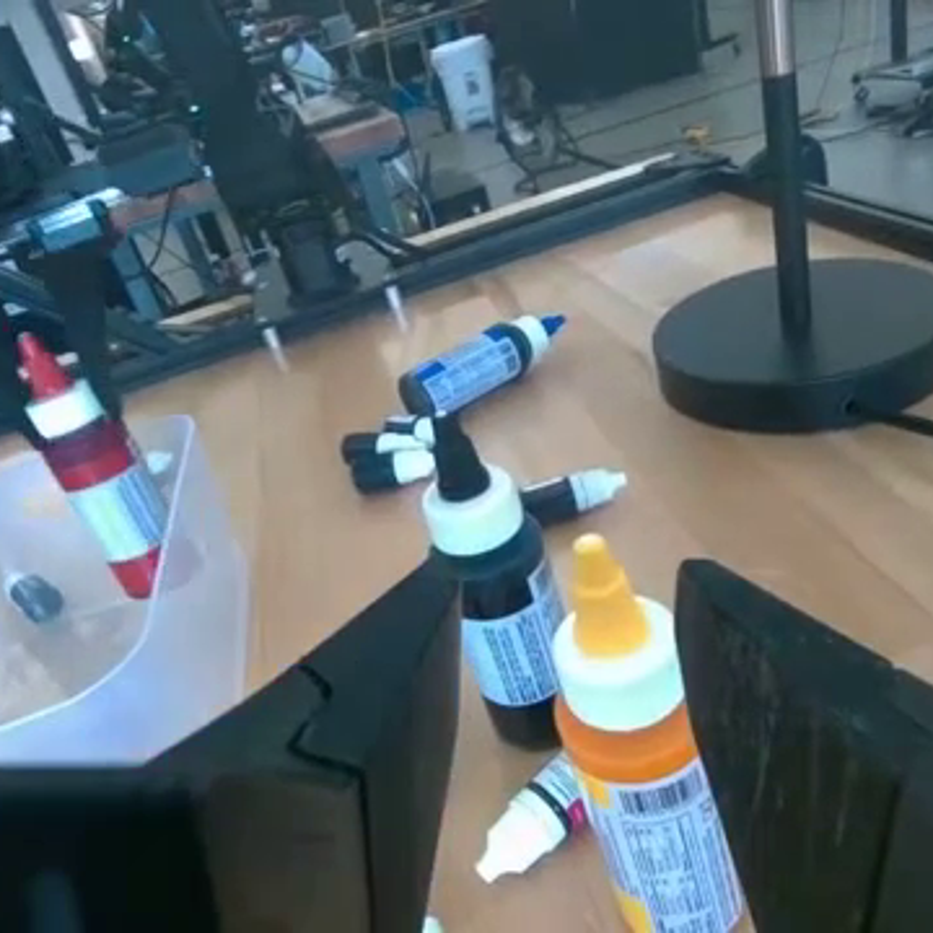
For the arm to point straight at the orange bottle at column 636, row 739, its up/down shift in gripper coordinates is 0.057 metres down.
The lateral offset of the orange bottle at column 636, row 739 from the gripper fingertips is 0.018 metres right.
